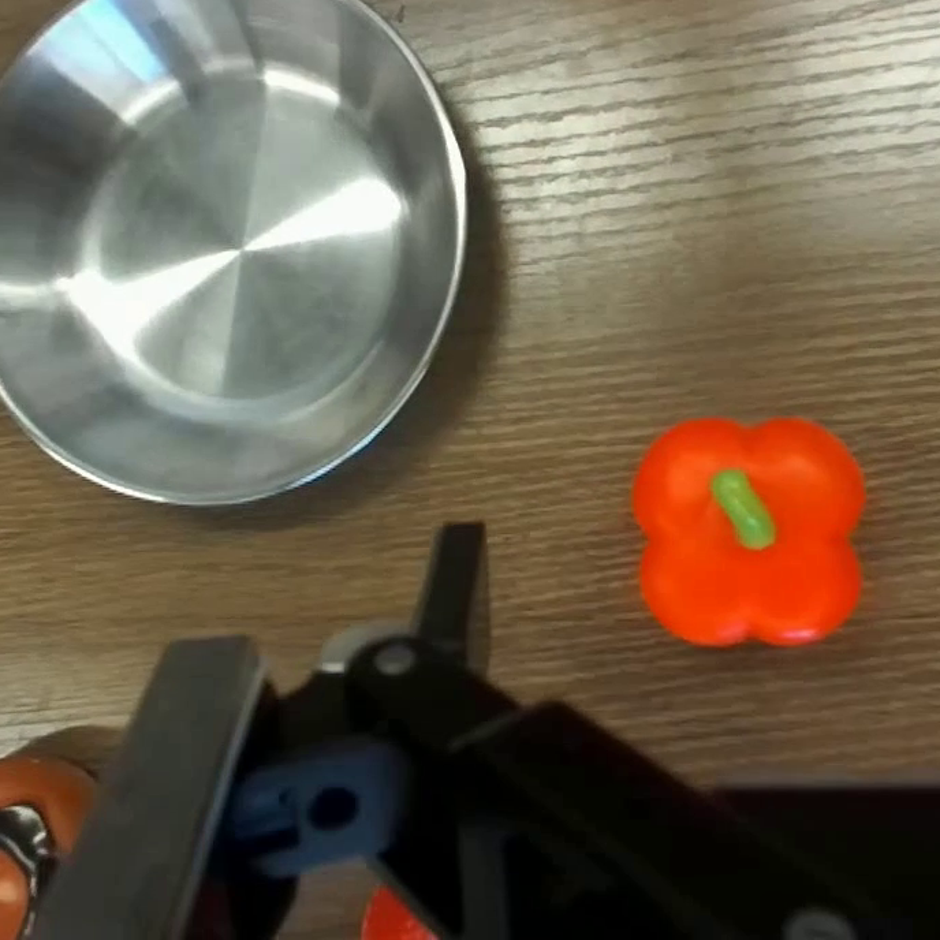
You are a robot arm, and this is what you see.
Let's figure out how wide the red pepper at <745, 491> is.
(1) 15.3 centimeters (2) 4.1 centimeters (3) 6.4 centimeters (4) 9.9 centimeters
(2) 4.1 centimeters
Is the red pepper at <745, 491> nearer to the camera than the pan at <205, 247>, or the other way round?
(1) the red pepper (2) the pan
(1) the red pepper
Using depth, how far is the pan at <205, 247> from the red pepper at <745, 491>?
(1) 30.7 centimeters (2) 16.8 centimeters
(2) 16.8 centimeters
